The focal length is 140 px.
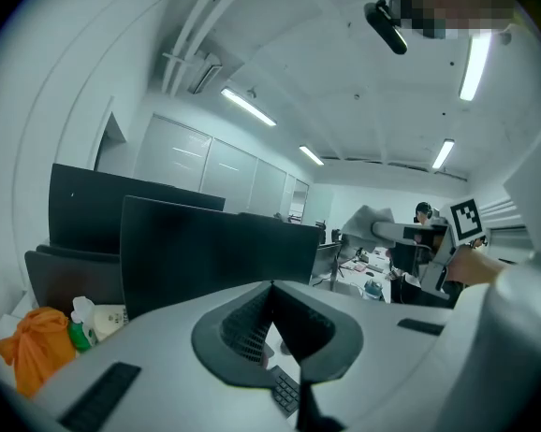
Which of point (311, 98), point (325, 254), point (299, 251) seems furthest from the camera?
point (311, 98)

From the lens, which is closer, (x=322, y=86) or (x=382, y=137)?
(x=322, y=86)

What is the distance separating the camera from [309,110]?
2.647 meters

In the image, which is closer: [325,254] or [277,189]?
[325,254]

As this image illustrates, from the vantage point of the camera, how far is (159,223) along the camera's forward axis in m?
0.197

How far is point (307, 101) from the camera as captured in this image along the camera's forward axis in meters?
2.467

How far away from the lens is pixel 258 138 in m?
3.211

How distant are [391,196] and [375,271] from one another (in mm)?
3519

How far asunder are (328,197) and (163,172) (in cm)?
473.1

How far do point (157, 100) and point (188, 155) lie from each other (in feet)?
3.781

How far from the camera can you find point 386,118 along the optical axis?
2.093m

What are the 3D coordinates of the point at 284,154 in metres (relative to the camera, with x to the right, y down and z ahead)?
(0.394, -1.783, 3.898)

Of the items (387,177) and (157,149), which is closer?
(157,149)

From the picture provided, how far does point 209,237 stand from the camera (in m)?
0.253

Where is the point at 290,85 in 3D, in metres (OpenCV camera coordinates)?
(0.387, -2.501, 2.112)

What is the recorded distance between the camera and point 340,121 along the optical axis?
2806 mm

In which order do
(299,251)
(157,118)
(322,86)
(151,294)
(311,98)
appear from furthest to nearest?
(311,98)
(322,86)
(157,118)
(299,251)
(151,294)

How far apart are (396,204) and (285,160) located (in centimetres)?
363.7

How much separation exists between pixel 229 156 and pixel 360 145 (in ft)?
12.146

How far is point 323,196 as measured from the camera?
15.905 ft

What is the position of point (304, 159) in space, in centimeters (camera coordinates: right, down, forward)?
(117.5, -194.9, 459.1)

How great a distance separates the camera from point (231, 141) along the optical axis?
2755 mm

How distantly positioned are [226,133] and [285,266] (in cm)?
307.1
